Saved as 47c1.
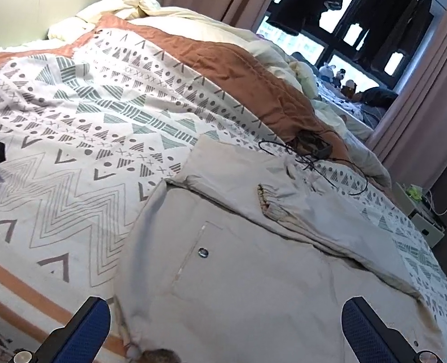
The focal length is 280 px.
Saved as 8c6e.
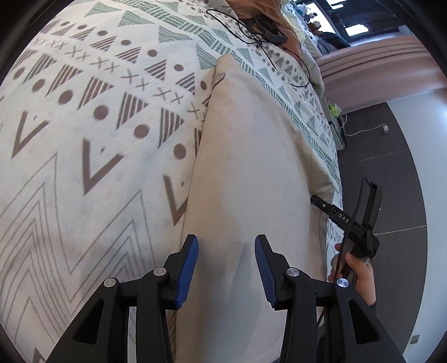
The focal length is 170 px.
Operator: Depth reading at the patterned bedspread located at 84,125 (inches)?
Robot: The patterned bedspread located at 84,125 appears at a camera distance of 3.9 inches.
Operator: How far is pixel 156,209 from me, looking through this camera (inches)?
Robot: The depth of pixel 156,209 is 5.1 inches.
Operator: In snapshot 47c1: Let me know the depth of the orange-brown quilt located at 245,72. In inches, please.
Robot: The image puts the orange-brown quilt located at 245,72 at a depth of 37.0 inches.
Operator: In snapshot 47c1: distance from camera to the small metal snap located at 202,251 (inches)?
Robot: From the lens, the small metal snap located at 202,251 is about 14.3 inches away.
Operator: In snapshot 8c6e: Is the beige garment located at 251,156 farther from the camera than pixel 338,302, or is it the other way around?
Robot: Checking the beige garment located at 251,156 against pixel 338,302, the farther from the camera turns out to be the beige garment located at 251,156.
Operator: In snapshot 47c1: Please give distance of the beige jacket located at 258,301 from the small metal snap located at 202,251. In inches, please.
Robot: The distance from the beige jacket located at 258,301 to the small metal snap located at 202,251 is 3.9 inches.
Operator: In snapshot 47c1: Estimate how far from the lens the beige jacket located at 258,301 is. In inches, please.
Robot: The depth of the beige jacket located at 258,301 is 12.9 inches.
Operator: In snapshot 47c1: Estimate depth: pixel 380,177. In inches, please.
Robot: Measured from the camera, pixel 380,177 is 53.9 inches away.
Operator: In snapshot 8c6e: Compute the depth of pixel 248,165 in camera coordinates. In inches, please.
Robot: The distance from the camera to pixel 248,165 is 7.0 inches.
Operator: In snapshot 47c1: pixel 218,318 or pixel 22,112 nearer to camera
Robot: In the depth comparison of pixel 218,318 and pixel 22,112, the closer one is pixel 218,318.
